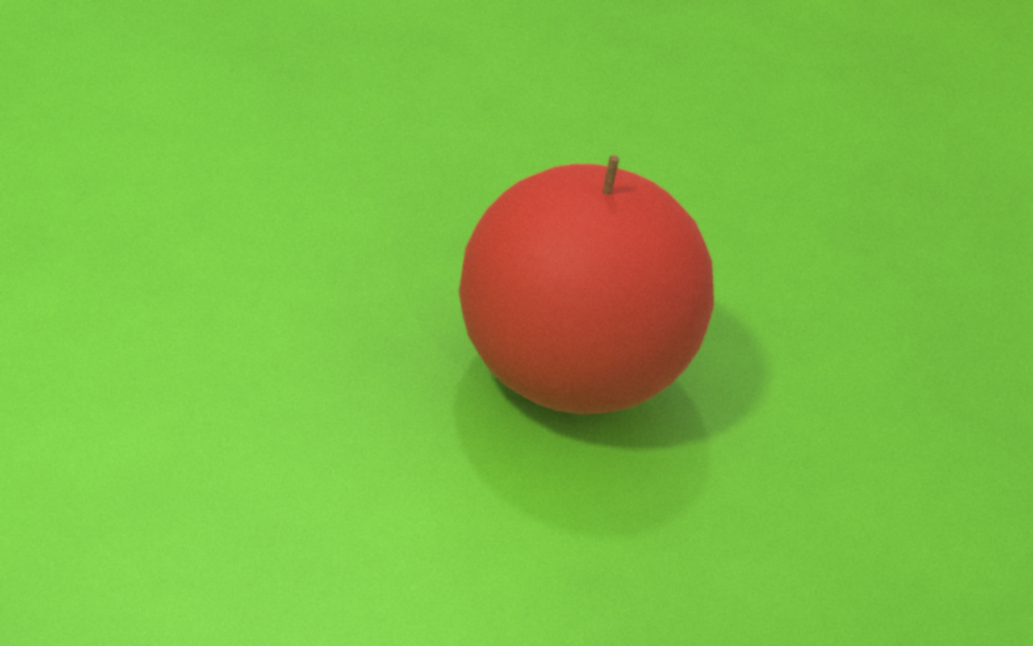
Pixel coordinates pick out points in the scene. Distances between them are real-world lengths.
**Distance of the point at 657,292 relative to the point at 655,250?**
approx. 10 millimeters

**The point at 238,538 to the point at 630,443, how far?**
approx. 106 millimeters

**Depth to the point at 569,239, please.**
approx. 392 millimeters

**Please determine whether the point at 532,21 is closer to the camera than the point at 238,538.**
no

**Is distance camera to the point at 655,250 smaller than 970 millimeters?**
yes

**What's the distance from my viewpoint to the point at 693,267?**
approx. 401 millimeters

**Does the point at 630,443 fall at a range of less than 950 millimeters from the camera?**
yes

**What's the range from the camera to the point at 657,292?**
approx. 392 millimeters

